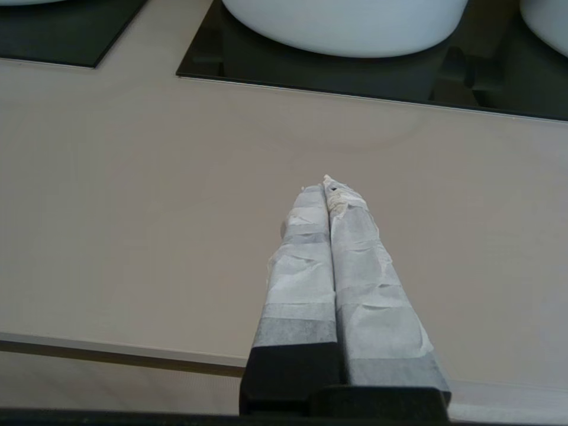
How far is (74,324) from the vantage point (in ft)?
0.75

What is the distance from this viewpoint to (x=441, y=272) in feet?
0.84

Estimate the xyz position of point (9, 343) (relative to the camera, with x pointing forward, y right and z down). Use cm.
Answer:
(22.4, -15.9, 7.6)

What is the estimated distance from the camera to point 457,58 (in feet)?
1.34

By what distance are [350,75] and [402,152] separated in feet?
0.37

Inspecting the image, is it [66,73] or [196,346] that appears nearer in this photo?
[196,346]

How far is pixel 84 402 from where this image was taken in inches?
8.52

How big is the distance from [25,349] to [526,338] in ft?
0.98

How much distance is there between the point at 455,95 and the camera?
0.37m

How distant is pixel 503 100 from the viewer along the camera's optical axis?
0.37m

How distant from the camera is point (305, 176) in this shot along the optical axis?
30.5 centimetres

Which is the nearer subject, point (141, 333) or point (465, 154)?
point (141, 333)

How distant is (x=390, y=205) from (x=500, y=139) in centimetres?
13.7

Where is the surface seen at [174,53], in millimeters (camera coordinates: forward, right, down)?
(401, -114, -167)

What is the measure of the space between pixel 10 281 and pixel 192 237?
11.6cm

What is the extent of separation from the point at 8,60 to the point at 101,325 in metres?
0.32

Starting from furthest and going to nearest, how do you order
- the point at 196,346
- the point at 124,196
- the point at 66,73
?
the point at 66,73 → the point at 124,196 → the point at 196,346

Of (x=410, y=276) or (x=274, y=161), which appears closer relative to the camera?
(x=410, y=276)

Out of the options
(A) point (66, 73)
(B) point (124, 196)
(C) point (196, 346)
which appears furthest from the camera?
(A) point (66, 73)

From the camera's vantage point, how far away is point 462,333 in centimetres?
23.0

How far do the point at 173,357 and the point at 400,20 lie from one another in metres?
0.36

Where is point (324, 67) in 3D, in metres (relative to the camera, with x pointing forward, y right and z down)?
(0.391, 0.042, -0.150)

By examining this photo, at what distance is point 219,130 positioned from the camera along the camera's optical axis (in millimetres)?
334
